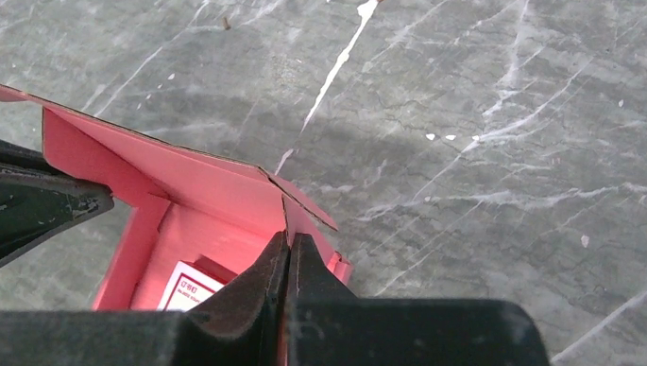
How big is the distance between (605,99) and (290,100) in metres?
0.173

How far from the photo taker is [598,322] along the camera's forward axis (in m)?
0.200

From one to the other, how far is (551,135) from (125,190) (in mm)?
227

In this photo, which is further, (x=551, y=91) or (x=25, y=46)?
(x=25, y=46)

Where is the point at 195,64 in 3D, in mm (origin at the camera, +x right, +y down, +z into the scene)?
(-86, -79, 272)

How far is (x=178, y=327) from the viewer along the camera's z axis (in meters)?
0.033

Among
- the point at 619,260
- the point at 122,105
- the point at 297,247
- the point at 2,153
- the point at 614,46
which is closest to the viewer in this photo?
the point at 297,247

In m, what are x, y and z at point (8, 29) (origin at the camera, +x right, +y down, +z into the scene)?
(-0.247, -0.120, 0.311)

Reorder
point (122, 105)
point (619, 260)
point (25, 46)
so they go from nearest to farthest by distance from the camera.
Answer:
point (619, 260)
point (122, 105)
point (25, 46)

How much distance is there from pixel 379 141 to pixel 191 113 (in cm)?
12.3

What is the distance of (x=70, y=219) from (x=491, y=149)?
0.709 ft

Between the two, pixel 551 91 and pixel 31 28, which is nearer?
pixel 551 91

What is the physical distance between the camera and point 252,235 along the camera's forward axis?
0.228m

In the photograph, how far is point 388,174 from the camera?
23.4 centimetres

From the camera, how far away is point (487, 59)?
23.7 cm

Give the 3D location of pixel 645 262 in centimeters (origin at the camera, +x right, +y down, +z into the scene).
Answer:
(15.6, 3.9, 20.2)

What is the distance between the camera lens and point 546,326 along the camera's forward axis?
204 mm

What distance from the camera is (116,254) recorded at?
0.757 feet

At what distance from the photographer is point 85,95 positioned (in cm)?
28.5

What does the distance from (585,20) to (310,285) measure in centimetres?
23.2

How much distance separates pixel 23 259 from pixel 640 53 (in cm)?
39.3

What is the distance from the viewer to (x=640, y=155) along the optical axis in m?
0.212

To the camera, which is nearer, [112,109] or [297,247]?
[297,247]
